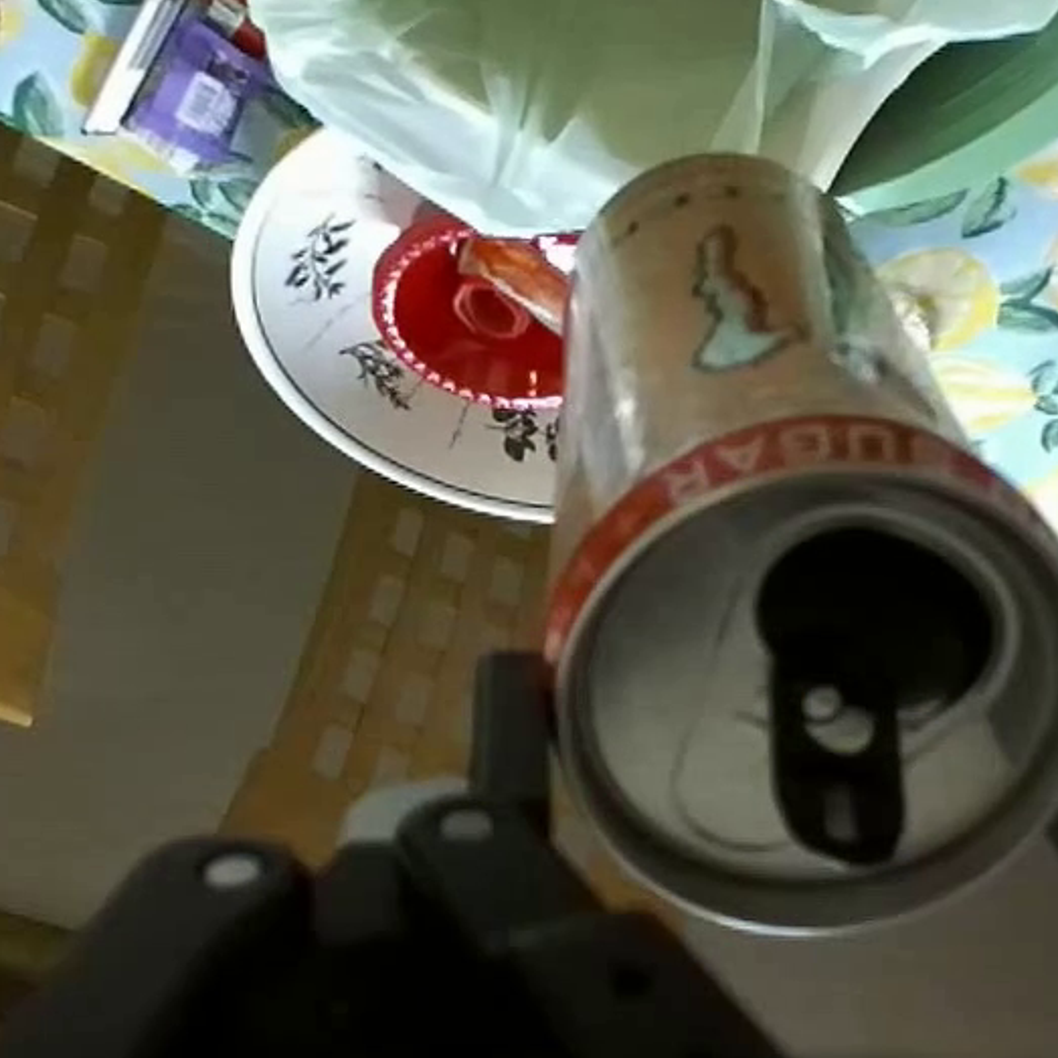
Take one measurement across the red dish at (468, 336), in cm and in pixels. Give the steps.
True size ≈ 6.7 cm
Edges: (417, 371), (506, 297)
Size in pixels = √((506 − 417)² + (371 − 297)²) = 116 px
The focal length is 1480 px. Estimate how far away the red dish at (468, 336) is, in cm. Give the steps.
Depth = focal length × true size ÷ size in pixels = 1480 × 6.7 ÷ 116 = 85.5 cm
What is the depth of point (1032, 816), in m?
0.152
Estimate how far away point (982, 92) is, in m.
0.443
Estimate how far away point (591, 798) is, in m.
0.152
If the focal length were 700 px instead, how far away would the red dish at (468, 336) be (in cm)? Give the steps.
Depth = focal length × true size ÷ size in pixels = 700 × 6.7 ÷ 116 = 40.4 cm
